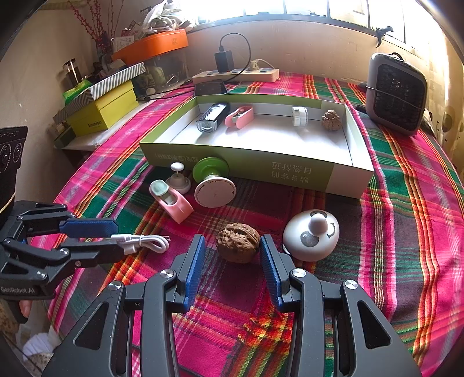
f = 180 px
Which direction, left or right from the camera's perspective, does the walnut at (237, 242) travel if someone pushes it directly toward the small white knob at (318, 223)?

right

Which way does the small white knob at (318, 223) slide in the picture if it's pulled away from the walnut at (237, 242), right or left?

right

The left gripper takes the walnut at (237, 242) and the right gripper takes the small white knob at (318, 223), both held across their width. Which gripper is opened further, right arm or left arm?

left arm

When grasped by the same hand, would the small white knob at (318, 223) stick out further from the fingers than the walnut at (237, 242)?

no

